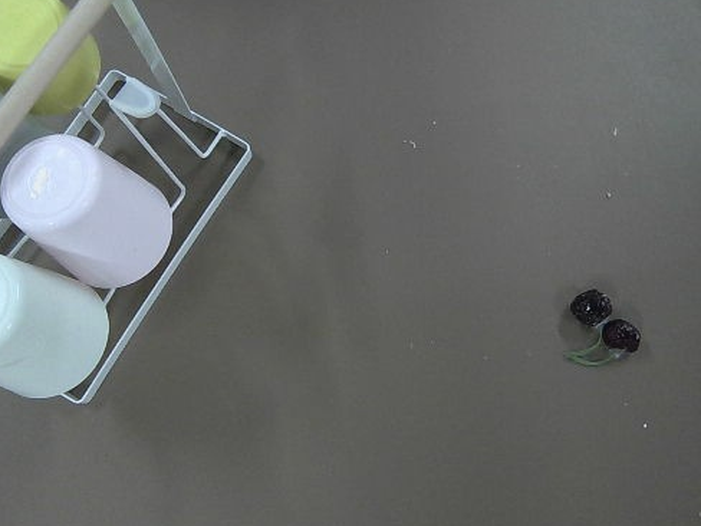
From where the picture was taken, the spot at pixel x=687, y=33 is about 22.0 inches away.
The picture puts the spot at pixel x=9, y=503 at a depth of 18.4 inches.
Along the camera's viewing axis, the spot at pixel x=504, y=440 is 19.0 inches out.
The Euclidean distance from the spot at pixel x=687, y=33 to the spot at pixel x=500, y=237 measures 9.7 inches.
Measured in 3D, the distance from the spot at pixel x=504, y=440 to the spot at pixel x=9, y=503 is 13.8 inches.
